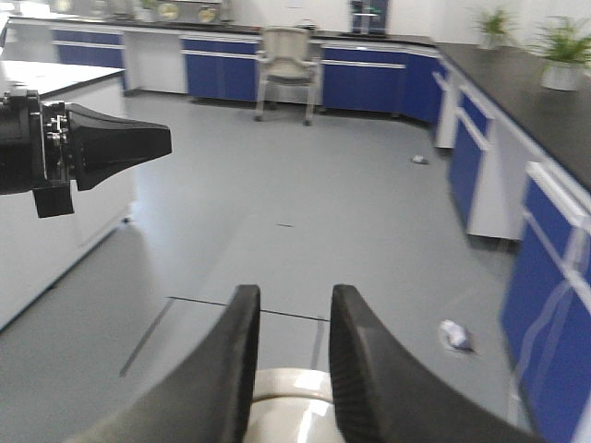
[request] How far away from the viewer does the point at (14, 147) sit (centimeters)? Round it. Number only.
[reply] 29
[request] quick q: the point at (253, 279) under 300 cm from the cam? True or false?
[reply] true
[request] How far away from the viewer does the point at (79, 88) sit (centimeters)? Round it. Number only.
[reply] 172
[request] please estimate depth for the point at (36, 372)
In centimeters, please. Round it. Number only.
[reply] 135
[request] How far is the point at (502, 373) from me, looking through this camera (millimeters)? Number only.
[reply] 1509
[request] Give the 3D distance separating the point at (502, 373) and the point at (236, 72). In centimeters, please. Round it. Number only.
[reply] 322
